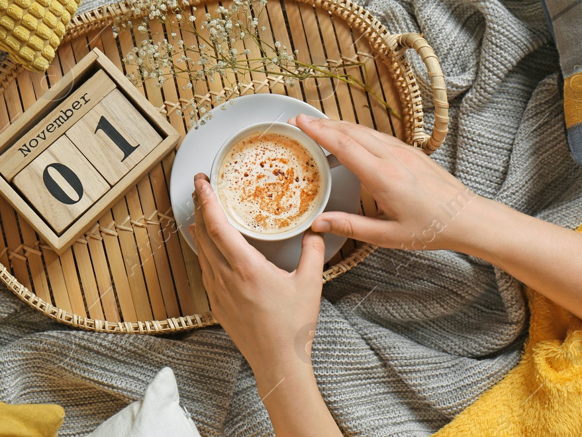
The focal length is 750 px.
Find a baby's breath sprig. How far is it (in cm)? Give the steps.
Pixel: (208, 40)
Edge pixels: (126, 11), (399, 115)
Size in the image = √((399 - 126)² + (115 - 11)²) = 292 px
Actual size ≈ 26.4 cm
Distance = focal length · actual size / size in the image = 750 · 26.4 / 292 = 67.8 cm
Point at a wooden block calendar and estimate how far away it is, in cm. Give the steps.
Pixel: (76, 151)
Edge pixels: (12, 206), (142, 93)
Size in the image = √((142 - 12)² + (206 - 93)²) = 172 px
Actual size ≈ 14.6 cm
Distance = focal length · actual size / size in the image = 750 · 14.6 / 172 = 63.7 cm
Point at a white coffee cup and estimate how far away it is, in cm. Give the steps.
Pixel: (309, 146)
Edge pixels: (237, 130), (318, 215)
Size in the image = √((318 - 237)² + (215 - 130)²) = 117 px
Actual size ≈ 9.4 cm
Distance = focal length · actual size / size in the image = 750 · 9.4 / 117 = 60.3 cm
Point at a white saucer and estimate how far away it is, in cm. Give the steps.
Pixel: (212, 142)
Edge pixels: (189, 132), (345, 240)
Size in the image = √((345 - 189)² + (240 - 132)²) = 190 px
Actual size ≈ 16.4 cm
Distance = focal length · actual size / size in the image = 750 · 16.4 / 190 = 64.7 cm
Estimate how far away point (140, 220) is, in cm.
67.9
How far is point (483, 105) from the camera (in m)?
0.711
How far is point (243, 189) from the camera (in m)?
0.617
